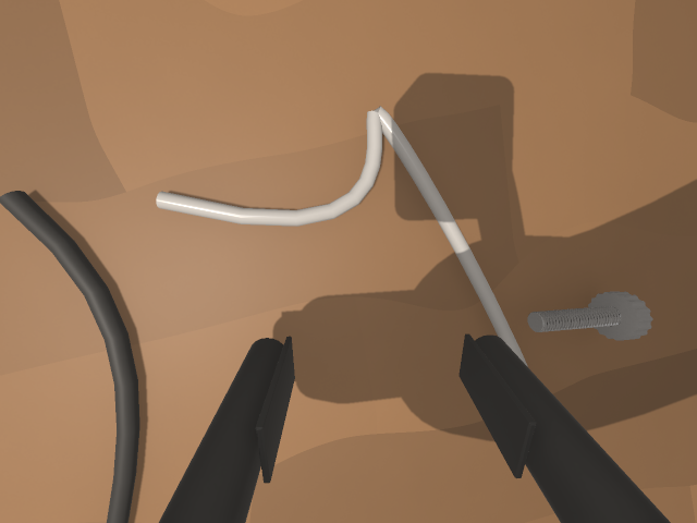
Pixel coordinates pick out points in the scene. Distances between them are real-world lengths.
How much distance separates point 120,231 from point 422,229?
0.339 ft

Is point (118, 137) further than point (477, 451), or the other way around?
point (477, 451)

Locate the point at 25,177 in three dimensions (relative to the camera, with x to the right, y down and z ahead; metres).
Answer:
(-0.099, -0.026, 0.085)

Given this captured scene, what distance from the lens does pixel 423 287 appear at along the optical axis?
0.108 meters

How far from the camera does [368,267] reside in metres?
0.104

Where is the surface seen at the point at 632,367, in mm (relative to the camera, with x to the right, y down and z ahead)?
(131, 49, 128)

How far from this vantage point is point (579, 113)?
0.111m

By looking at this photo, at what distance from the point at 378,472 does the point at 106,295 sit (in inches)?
4.71

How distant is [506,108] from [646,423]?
0.527ft

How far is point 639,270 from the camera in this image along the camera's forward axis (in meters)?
0.123

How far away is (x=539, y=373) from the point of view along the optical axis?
0.396 feet

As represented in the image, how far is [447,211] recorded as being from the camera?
101mm

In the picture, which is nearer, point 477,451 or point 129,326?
point 129,326

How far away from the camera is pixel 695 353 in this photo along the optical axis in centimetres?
13.3

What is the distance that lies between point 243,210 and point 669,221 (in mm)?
179

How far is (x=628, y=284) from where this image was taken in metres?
0.123

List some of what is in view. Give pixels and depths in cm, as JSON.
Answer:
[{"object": "bolt", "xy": [612, 315], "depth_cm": 10.8}]
